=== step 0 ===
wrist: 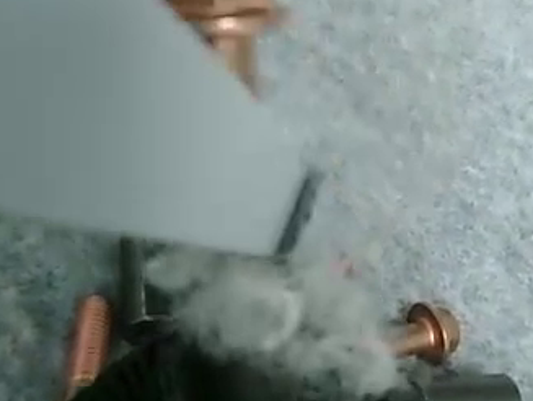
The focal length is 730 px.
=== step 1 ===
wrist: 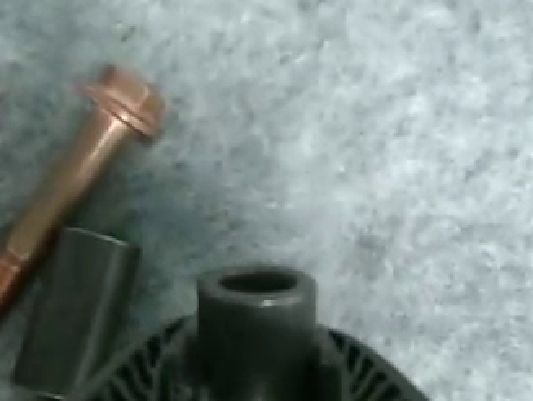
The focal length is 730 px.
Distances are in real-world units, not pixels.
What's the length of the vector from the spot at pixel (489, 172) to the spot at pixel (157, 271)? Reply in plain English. roughly 7.5 centimeters
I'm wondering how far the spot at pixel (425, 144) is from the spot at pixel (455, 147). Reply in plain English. Just about 0.6 centimeters.
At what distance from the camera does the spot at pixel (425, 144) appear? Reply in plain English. Roughly 16.0 centimeters.
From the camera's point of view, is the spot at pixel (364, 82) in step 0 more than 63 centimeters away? No
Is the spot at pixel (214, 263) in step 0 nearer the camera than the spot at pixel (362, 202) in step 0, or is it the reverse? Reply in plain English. The spot at pixel (214, 263) in step 0 is in front.
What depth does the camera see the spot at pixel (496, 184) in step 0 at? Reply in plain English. 29.6 centimeters.
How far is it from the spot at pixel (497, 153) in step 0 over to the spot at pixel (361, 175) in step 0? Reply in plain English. 7.5 centimeters
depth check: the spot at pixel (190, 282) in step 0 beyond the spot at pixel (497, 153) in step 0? No
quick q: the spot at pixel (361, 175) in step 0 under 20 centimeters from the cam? No
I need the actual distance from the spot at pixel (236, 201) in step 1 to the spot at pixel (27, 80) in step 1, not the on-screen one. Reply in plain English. It comes to 5.6 centimeters.
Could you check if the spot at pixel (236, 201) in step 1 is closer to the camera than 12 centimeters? No
